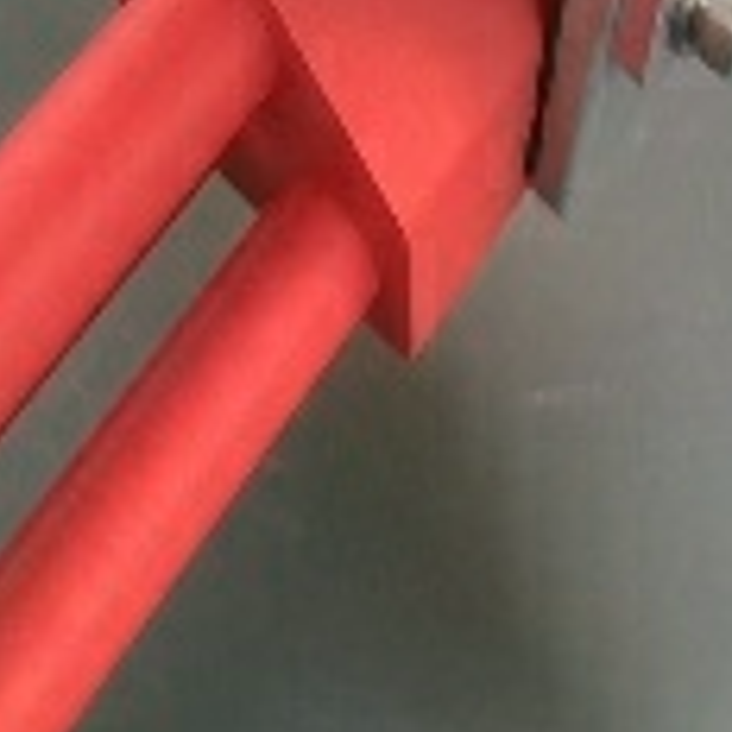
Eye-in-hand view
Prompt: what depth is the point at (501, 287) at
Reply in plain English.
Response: Along the camera's viewing axis, the point at (501, 287) is 20.5 cm out.

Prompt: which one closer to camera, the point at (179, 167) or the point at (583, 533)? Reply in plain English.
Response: Of the point at (179, 167) and the point at (583, 533), the lower depth value goes to the point at (179, 167).

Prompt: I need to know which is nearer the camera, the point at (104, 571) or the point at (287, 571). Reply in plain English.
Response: Between the point at (287, 571) and the point at (104, 571), the nearer to the camera turns out to be the point at (104, 571).

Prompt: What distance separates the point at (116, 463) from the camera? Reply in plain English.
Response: Measured from the camera, the point at (116, 463) is 11.4 cm away.

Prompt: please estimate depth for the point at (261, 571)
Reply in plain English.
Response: The range from the camera to the point at (261, 571) is 18.0 cm.

